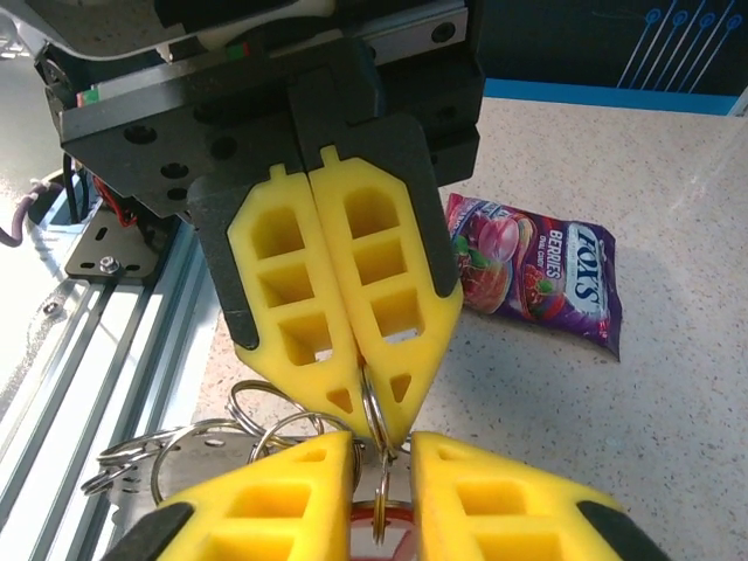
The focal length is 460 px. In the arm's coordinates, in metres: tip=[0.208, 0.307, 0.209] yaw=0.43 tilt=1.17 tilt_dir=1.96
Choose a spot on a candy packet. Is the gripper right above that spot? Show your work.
Candy packet: at (531, 268)
Going straight down, the gripper lands: below the image
Offset right in the image ≈ 0.139 m
Offset up in the image ≈ 0.214 m
Image right, in the arm's axes = (cos(yaw), sin(yaw)) = (cos(0.43), sin(0.43)) = (0.909, 0.417)
Image up, in the arm's axes = (-sin(yaw), cos(yaw)) = (-0.417, 0.909)
Move = offset right × image right + offset up × image up = 0.139 × (0.909, 0.417) + 0.214 × (-0.417, 0.909) = (0.037, 0.252) m
New position = tip + move = (0.208, 0.307) + (0.037, 0.252) = (0.245, 0.559) m
Length of the move = √(0.037² + 0.252²) = 0.255 m
Lined up (within 0.02 m)? 0.255 ≥ 0.02, so no
